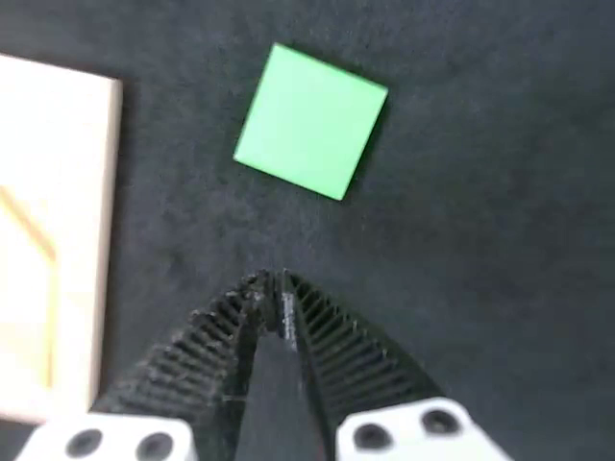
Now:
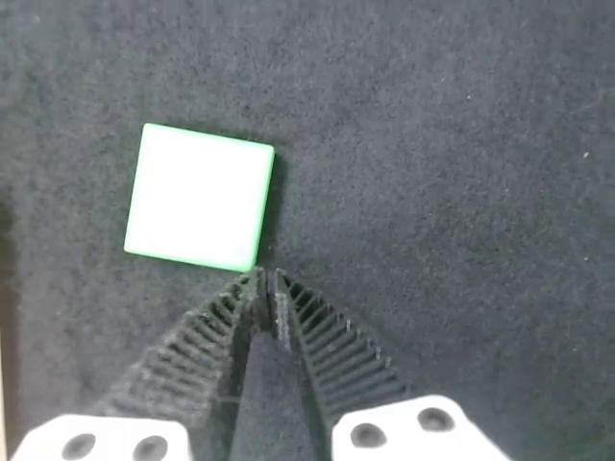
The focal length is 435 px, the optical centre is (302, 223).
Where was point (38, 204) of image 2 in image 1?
[160, 98]
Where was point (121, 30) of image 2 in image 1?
out of view
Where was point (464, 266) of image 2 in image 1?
[521, 228]
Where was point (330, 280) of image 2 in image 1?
[402, 217]
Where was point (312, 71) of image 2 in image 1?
[436, 21]
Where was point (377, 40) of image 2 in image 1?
[504, 3]
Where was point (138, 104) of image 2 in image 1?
[268, 21]
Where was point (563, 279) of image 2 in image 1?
[600, 255]
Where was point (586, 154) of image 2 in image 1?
out of view
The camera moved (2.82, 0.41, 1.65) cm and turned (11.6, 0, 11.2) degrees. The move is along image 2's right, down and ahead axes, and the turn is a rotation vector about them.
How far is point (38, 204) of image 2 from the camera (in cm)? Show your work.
Match in image 1: (160, 98)
Lens distortion: small
Corrected for the turn = (160, 98) rotated by (-11.6, 0, -11.2) degrees = (152, 217)
Parallax in x = 152 - 38 = 114 px
Pixels from centre = 152 - 302 = -150 px
Depth = (focal length * move right - pixels from centre * move ahead) / parallax = (435 * 2.82 - (-150) * 1.65) / 114 = (1226.7 - (-247.5)) / 114 = 1474.2 / 114 = 12.9 cm
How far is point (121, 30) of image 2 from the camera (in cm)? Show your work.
Match in image 1: out of view, so can't triangulate
Depth: about 12.8 cm
